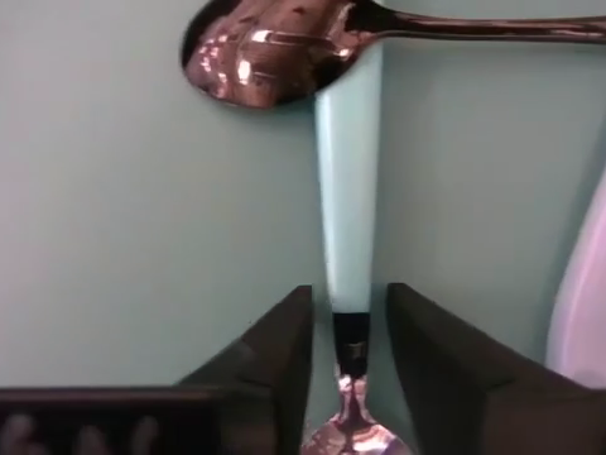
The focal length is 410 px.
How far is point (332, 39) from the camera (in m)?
0.094
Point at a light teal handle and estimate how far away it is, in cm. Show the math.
Pixel: (350, 101)
Edges: (339, 311), (349, 71)
Apparent size = sqrt((349 - 339)**2 + (311 - 71)**2) = 240 px
Physical size ~ 5.6 cm
Depth = focal length * physical size / apparent size = 410 * 5.6 / 240 = 9.6 cm
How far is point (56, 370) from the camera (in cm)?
11.2
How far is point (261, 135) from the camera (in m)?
0.110
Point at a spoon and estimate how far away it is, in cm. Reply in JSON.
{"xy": [270, 49], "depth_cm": 9.5}
